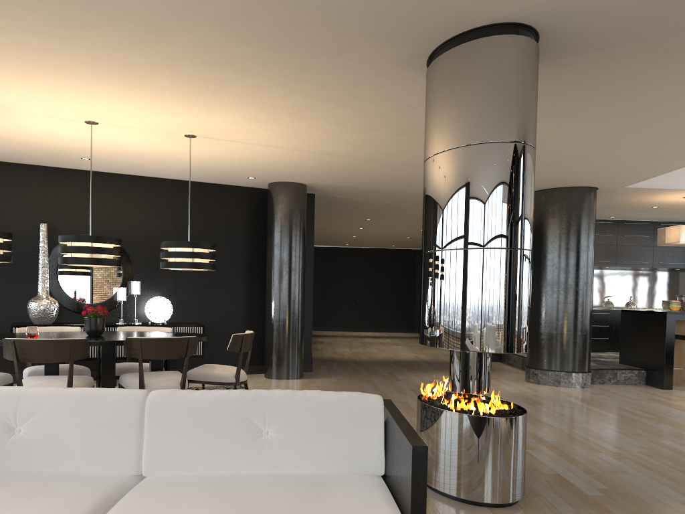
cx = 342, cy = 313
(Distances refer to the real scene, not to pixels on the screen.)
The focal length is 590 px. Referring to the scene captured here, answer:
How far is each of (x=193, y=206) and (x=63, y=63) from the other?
4.22m

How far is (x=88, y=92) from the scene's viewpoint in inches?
181

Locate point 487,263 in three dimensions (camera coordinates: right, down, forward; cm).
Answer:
(82, -28, 334)

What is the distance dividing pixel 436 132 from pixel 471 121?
11.5 inches

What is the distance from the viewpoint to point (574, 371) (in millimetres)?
8065

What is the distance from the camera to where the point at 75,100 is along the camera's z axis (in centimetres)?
482

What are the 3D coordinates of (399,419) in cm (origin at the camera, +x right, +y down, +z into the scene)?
(21, 39, 218)

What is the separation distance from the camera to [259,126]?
5459 mm

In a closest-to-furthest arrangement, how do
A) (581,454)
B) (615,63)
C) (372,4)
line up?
(372,4) < (615,63) < (581,454)

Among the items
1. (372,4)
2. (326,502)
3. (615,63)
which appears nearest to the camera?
(326,502)

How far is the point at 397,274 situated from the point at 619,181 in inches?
465

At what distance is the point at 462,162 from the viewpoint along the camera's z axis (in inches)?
135

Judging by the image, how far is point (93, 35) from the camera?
3576 mm

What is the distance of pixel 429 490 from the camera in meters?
3.68

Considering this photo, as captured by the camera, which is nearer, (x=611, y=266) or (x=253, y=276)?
(x=253, y=276)

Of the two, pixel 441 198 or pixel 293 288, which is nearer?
pixel 441 198

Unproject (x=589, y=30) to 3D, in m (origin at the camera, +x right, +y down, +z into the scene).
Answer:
(1.40, -1.61, 3.36)

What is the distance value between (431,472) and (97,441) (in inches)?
81.5

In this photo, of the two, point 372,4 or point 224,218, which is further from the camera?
point 224,218

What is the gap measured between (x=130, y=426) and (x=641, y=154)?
5923mm

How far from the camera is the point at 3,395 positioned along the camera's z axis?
2.33 metres

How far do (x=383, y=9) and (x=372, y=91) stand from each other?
1.27 metres

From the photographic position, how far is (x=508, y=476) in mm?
3367
